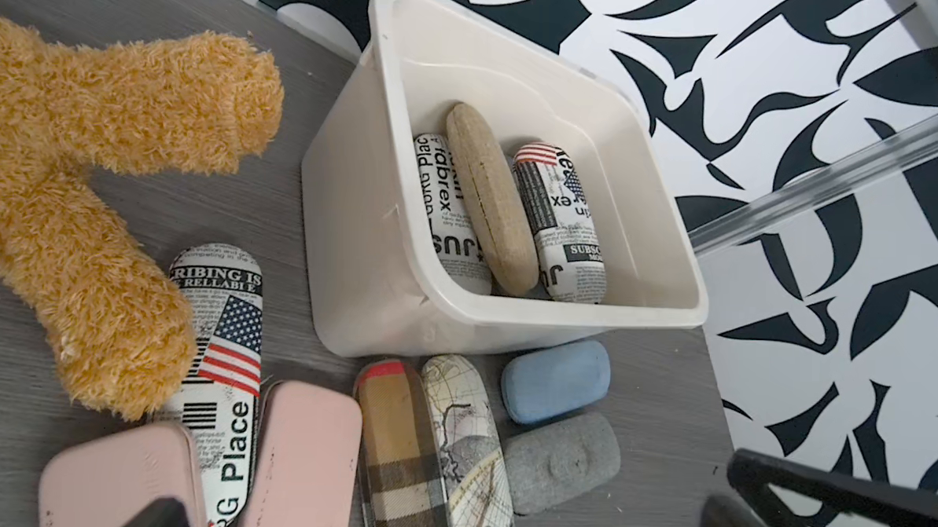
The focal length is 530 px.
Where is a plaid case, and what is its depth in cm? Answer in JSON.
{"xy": [403, 499], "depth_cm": 35.8}
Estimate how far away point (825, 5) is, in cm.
57.7
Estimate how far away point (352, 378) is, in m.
0.41
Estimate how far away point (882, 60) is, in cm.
63.9
